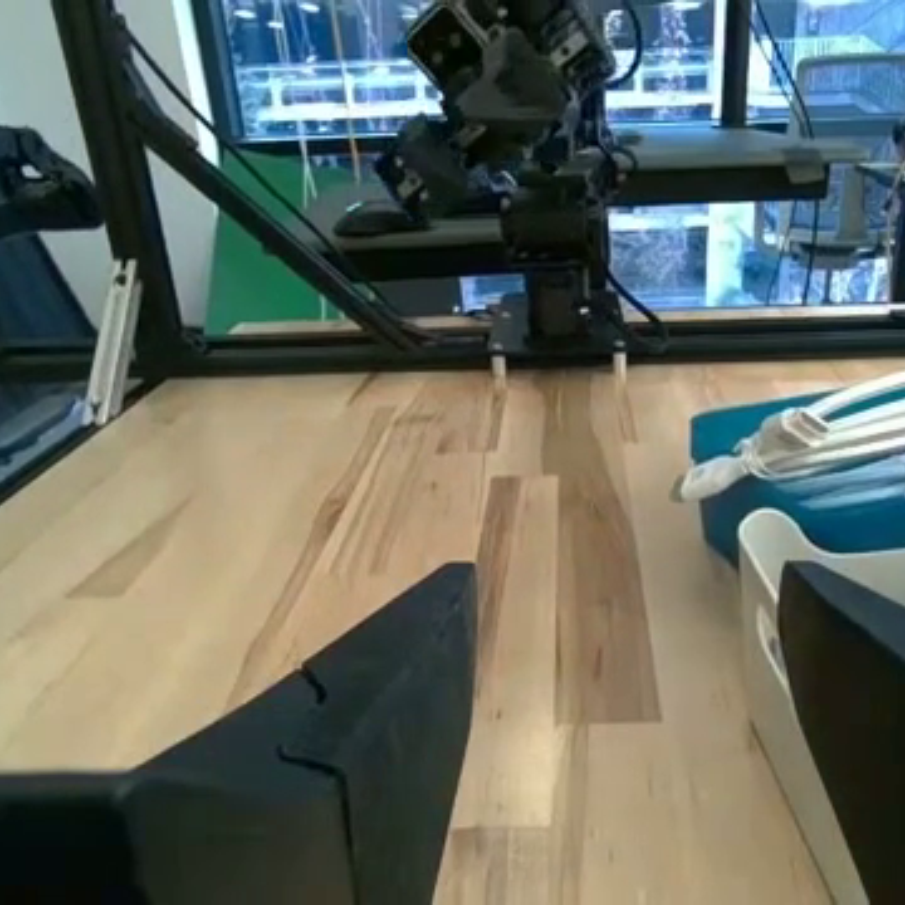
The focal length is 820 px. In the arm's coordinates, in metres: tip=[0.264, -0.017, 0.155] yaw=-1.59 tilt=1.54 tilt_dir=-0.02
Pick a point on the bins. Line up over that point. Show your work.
Bins: pixel (815, 715)
Spot straight below the gripper: below the image
Gap right in the image: about 0.018 m
Gap up in the image: about -0.018 m, after correcting for the viewing angle (in raw pixels, the point is above the landing spot)
Image right, in the arm's axes = (cos(yaw), sin(yaw)) = (cos(-1.59), sin(-1.59)) = (-0.019, -1.000)
Image up, in the arm's axes = (-sin(yaw), cos(yaw)) = (1.000, -0.019)
Move = gap right * image right + gap up * image up = 0.018 * (-0.019, -1.000) + (-0.018) * (1.000, -0.019) = (-0.018, -0.018) m
New position = tip + move = (0.264, -0.017) + (-0.018, -0.018) = (0.246, -0.035) m
Distance to move = sqrt((-0.018)^2 + (-0.018)^2) = 0.025 m
Lined up before moving (within 0.02 m)? 0.025 >= 0.02, so no
